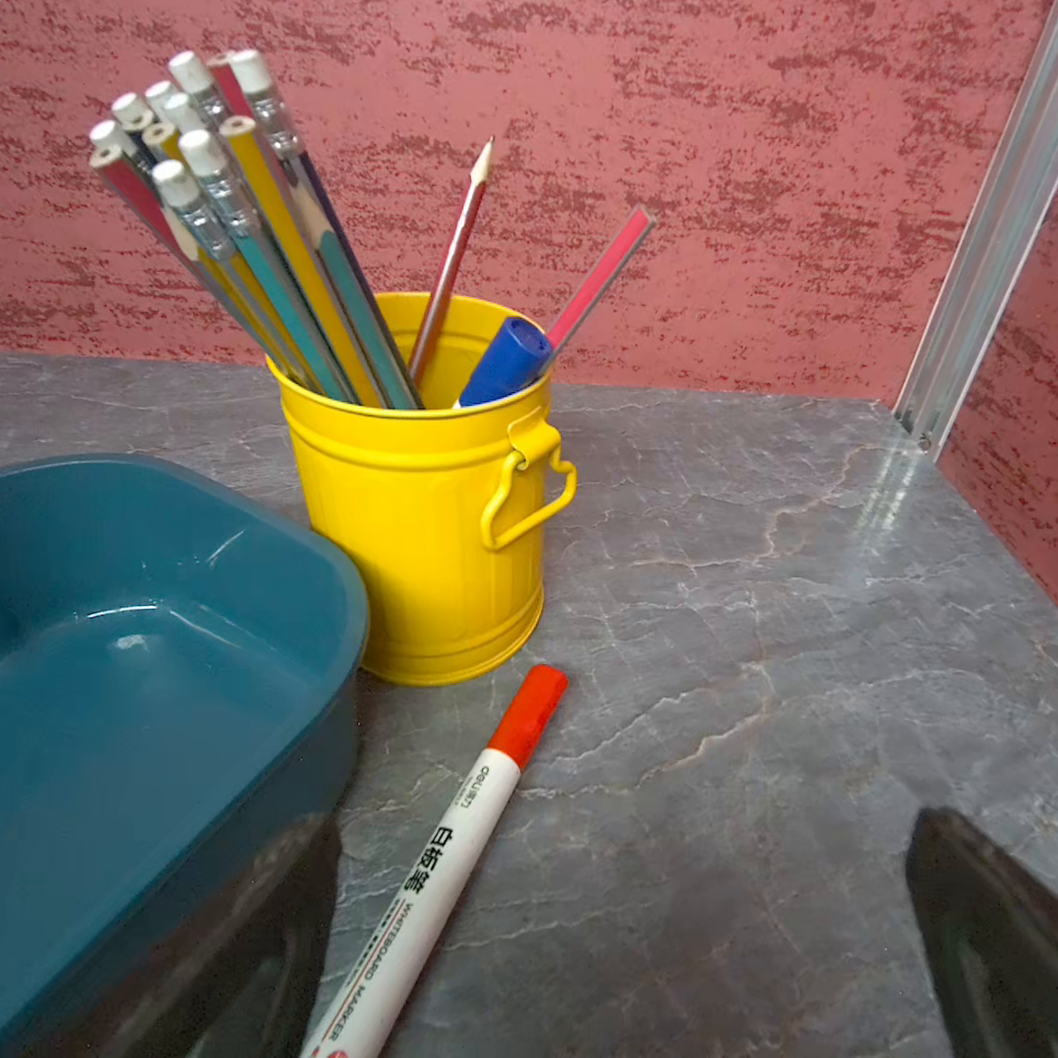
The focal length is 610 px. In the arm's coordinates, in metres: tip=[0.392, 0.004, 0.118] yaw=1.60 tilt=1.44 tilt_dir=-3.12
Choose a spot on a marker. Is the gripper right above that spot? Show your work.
Marker: pixel (358, 1022)
Where the gripper would land: below the picture
Error right in the picture ≈ -0.057 m
Error up in the picture ≈ 0.007 m
Picture right, in the arm's axes = (cos(yaw), sin(yaw)) = (cos(1.60), sin(1.60)) = (-0.029, 1.000)
Picture up, in the arm's axes = (-sin(yaw), cos(yaw)) = (-1.000, -0.029)
Move = error right · picture right + error up · picture up = -0.057 · (-0.029, 1.000) + 0.007 · (-1.000, -0.029) = (-0.005, -0.057) m
Goal = tip + move = (0.392, 0.004) + (-0.005, -0.057) = (0.387, -0.053) m
Length of the move = √((-0.005)² + (-0.057)²) = 0.057 m
Lined up (within 0.02 m)? 0.057 ≥ 0.02, so no
